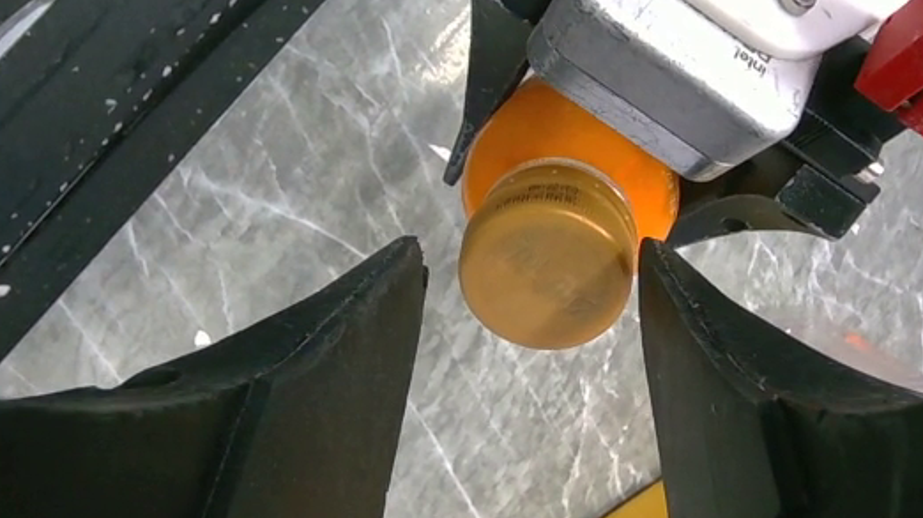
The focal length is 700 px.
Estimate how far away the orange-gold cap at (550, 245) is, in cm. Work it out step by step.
Real size: about 4.3 cm
Edges: (528, 347), (569, 166)
Size in pixels = sqrt((569 - 528)^2 + (347 - 166)^2) = 186 px
Depth = focal length * real size / size in pixels = 700 * 4.3 / 186 = 16.2 cm
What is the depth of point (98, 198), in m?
0.376
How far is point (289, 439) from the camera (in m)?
0.078
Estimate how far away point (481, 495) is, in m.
0.491
